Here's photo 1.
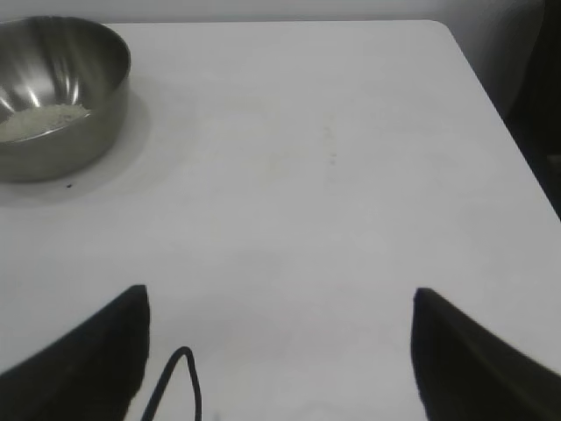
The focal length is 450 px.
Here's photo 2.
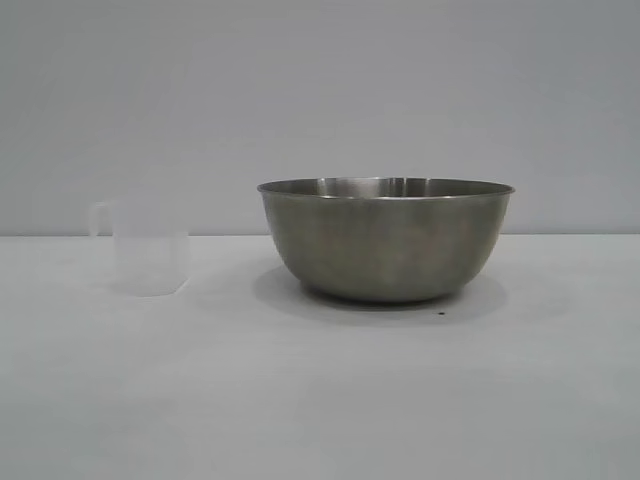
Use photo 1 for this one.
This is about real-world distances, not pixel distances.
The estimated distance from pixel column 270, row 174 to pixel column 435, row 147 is 18 centimeters.
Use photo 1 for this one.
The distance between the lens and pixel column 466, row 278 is 38 centimeters.
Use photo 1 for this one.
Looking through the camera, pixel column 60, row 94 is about 53 centimeters away.
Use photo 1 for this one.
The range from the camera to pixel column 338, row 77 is 58 centimeters.
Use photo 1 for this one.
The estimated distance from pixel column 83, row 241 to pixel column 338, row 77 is 36 centimeters.
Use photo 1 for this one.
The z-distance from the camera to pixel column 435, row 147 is 49 centimeters.
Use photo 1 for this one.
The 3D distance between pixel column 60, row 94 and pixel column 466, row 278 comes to 48 centimeters.
